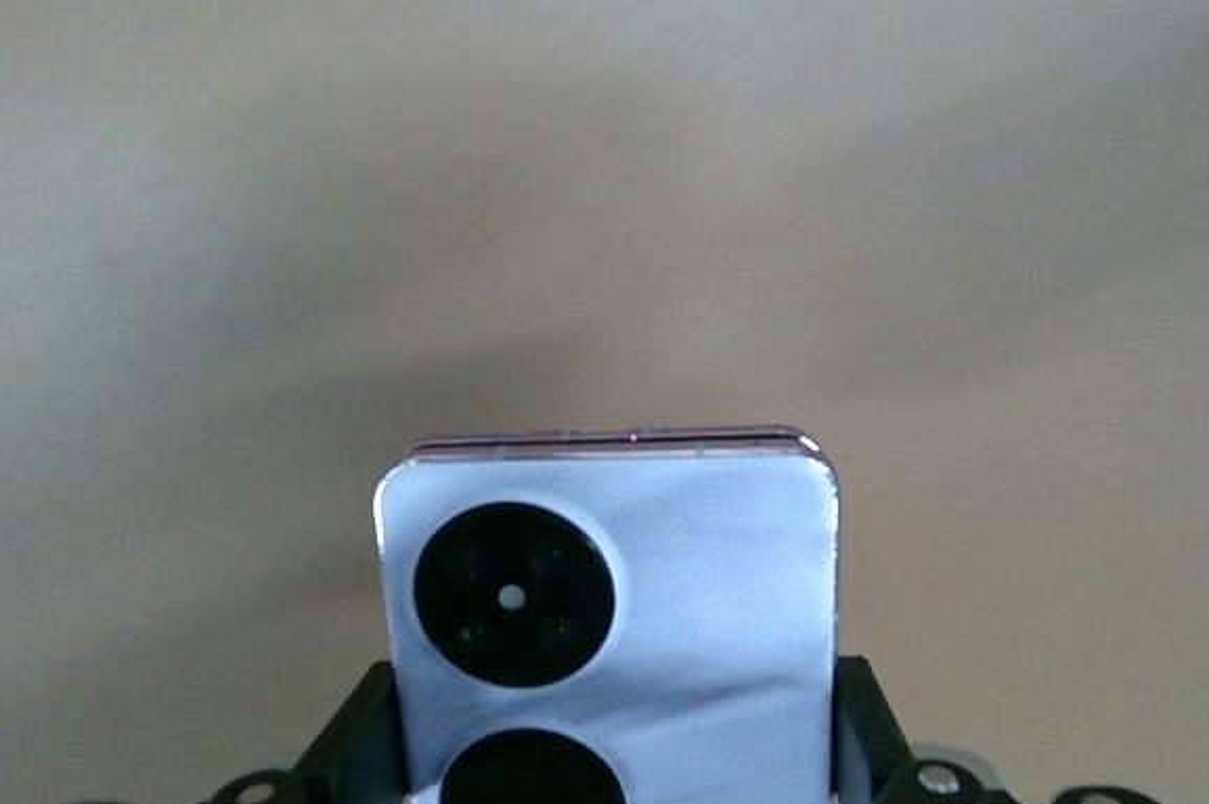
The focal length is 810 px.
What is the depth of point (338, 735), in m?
0.124
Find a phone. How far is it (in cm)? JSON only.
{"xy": [612, 601], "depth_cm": 12.3}
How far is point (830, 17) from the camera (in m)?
0.248
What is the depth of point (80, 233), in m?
0.252
